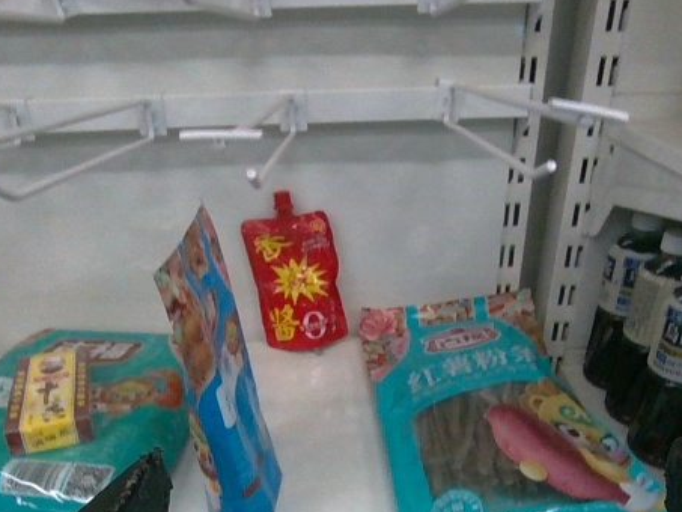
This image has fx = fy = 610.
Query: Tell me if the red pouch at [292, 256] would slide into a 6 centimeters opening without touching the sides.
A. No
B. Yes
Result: A.
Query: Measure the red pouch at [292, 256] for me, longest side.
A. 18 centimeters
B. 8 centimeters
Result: A.
